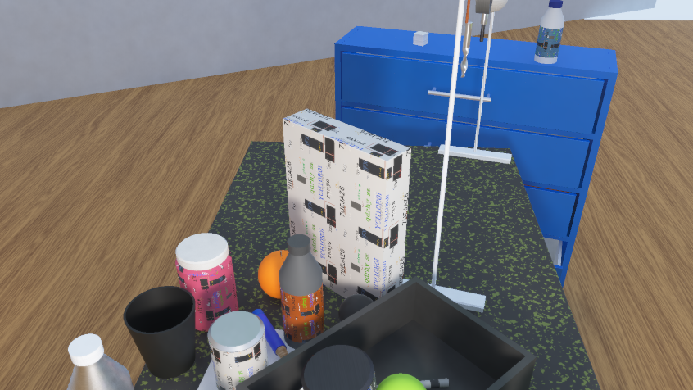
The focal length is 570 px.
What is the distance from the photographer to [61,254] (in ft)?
6.729

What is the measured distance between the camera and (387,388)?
662 mm

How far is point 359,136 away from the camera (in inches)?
30.31

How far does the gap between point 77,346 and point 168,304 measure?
231 millimetres

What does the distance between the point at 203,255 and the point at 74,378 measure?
0.816 feet

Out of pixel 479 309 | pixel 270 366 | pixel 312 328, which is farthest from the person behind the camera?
pixel 479 309

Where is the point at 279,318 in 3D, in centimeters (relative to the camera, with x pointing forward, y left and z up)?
(85.6, 10.0, -18.5)

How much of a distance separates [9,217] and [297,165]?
190.3cm

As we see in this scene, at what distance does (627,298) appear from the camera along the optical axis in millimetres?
1845

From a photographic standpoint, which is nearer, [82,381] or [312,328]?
[82,381]

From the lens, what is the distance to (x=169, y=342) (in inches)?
28.16

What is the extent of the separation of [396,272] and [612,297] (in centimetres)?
130.8

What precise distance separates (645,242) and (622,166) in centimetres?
59.1

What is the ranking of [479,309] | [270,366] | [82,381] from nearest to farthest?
[82,381] < [270,366] < [479,309]

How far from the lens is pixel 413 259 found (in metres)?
0.977

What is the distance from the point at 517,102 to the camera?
1424 mm

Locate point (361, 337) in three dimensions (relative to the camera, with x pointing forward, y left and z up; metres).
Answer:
(0.774, -0.020, -0.193)

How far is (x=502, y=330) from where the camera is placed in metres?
0.834

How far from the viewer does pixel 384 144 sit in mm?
749

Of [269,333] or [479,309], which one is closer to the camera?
[269,333]

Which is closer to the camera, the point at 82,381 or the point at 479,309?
the point at 82,381

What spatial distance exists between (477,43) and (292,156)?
874 mm

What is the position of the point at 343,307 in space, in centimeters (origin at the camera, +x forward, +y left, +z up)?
(80.7, 0.4, -15.9)
